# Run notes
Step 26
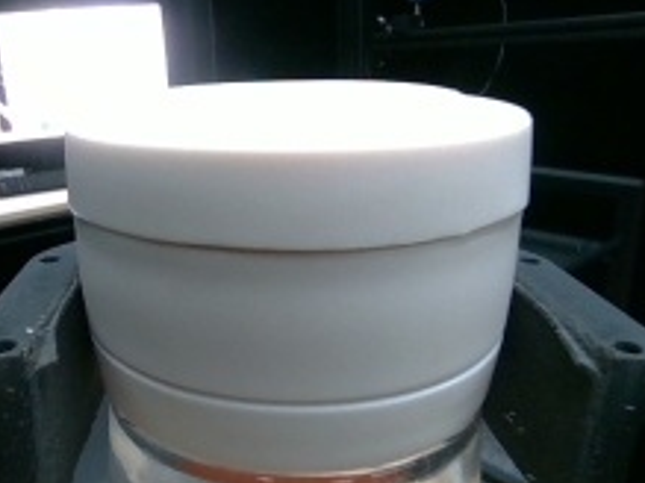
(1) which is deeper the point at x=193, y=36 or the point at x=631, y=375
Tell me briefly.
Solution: The point at x=193, y=36 is deeper.
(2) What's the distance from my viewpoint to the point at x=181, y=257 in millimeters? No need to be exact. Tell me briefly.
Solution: The depth is 64 mm.
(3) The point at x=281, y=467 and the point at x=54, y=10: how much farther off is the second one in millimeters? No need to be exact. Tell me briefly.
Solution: Around 1784 mm, I think.
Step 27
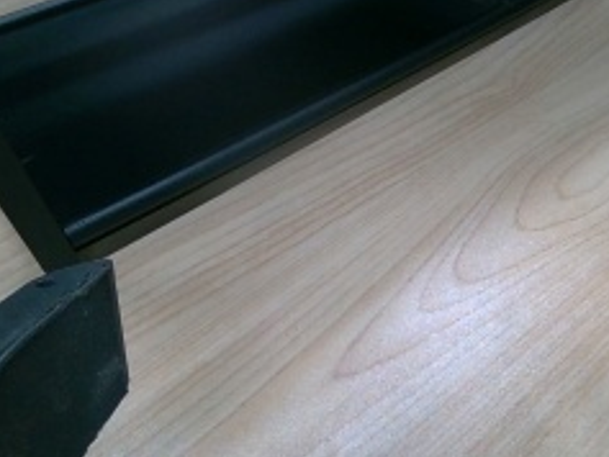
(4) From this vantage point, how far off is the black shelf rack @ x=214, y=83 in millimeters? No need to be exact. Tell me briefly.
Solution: The black shelf rack @ x=214, y=83 sits about 326 mm away.
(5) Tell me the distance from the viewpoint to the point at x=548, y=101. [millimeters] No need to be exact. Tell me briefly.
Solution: Estimated at 295 mm.
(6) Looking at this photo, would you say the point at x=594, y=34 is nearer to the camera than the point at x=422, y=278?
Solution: No
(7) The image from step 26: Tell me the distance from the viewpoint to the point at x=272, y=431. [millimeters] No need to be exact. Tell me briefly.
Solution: It's about 68 mm away.
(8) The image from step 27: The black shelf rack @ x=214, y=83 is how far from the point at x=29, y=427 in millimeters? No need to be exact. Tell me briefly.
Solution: The distance is about 277 mm.
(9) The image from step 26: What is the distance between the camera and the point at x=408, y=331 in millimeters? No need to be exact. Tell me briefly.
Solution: That's 68 mm.
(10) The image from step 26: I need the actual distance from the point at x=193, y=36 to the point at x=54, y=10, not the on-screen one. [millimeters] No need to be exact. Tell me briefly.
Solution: It's about 621 mm.
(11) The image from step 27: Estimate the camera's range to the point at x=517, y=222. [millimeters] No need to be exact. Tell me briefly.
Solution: I'd estimate 229 mm.
